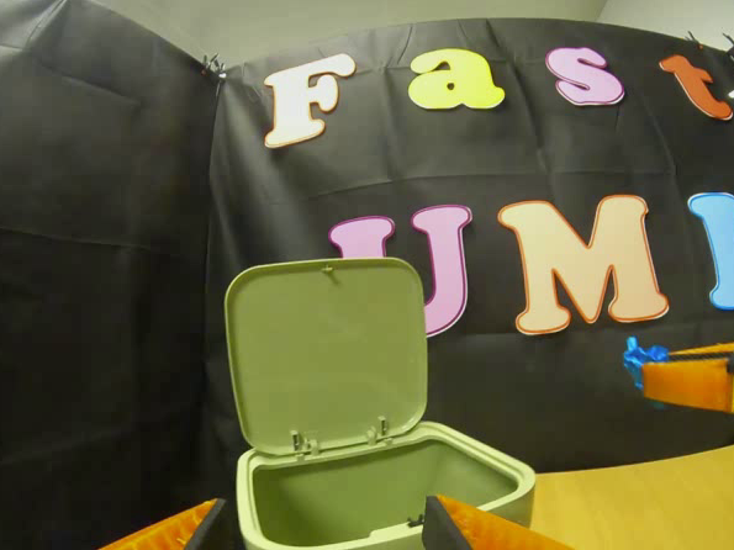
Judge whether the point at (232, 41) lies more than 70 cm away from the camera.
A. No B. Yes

B.

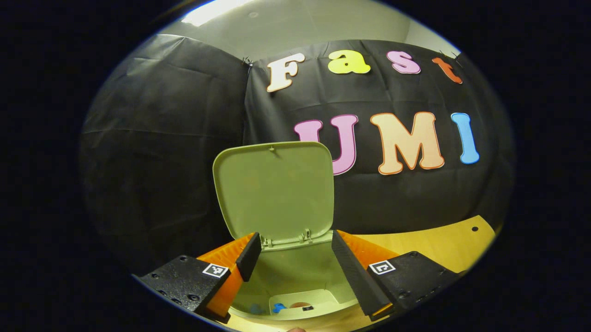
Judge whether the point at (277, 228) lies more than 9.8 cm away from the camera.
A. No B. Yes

B.

